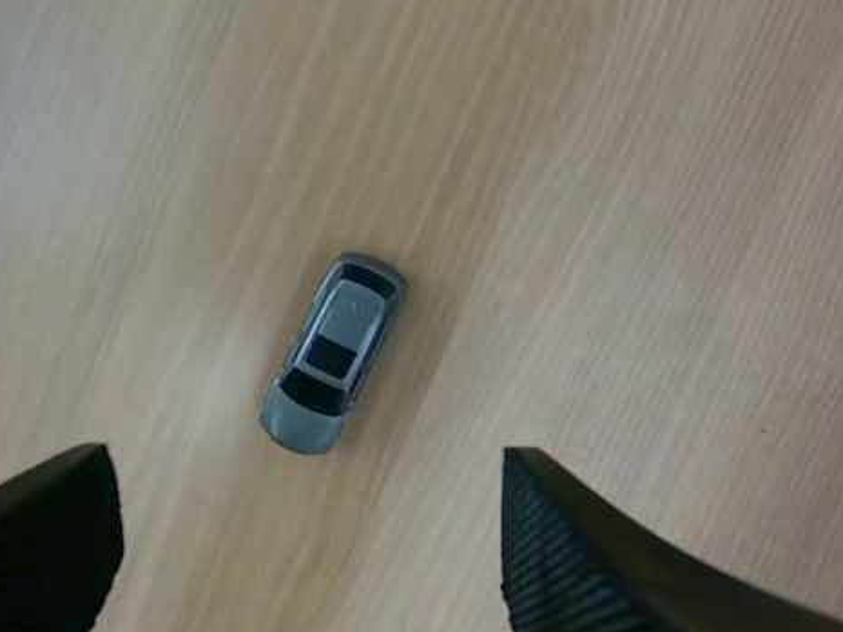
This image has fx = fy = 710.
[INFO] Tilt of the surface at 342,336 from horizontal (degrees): 5
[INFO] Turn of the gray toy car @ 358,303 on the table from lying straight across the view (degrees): 64
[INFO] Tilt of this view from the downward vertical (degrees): 11
